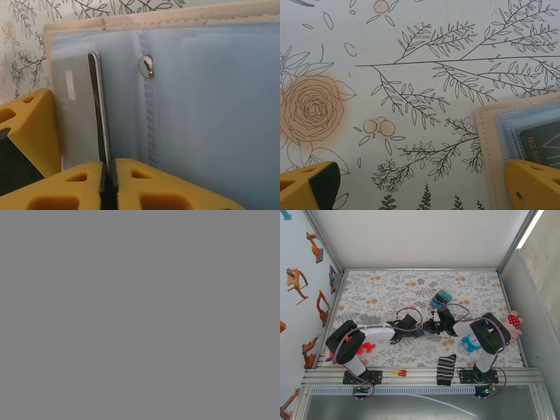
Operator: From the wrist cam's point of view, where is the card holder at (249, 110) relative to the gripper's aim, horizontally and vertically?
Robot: right by 32 millimeters, up by 31 millimeters
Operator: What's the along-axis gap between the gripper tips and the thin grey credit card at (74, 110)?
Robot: 39 millimeters
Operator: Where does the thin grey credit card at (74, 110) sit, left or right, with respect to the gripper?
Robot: left
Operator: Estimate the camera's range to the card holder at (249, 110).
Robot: 71 millimeters
